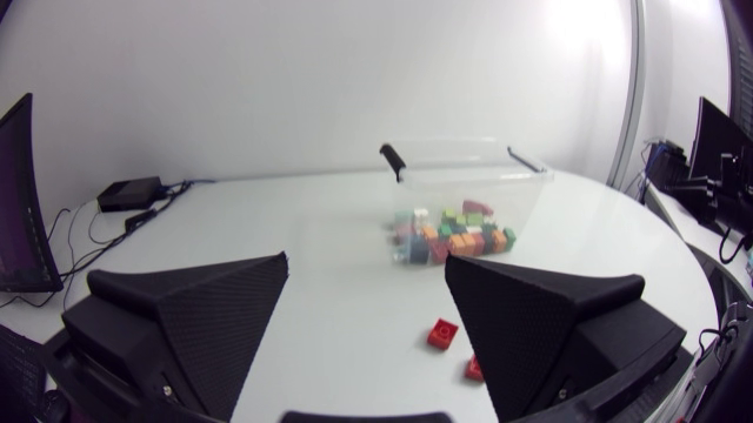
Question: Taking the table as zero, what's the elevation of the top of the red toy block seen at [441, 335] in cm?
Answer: 2.2

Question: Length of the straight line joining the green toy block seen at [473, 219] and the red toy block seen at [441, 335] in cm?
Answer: 19.0

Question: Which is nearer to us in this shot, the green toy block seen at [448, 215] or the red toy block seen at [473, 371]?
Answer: red toy block

